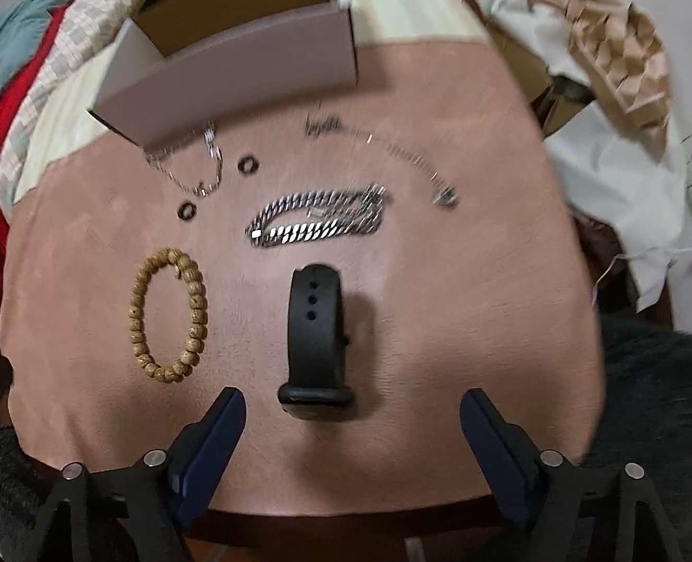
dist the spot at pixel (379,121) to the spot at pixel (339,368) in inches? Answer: Approx. 6.1 inches.
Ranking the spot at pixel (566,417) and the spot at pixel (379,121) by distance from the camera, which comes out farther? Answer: The spot at pixel (379,121).
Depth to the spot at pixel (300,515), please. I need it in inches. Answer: Approx. 6.1 inches.
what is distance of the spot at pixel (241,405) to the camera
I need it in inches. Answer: Approx. 4.0 inches.
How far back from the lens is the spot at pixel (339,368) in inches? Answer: Approx. 4.9 inches.
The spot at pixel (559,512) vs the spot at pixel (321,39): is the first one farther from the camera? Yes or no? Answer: No.
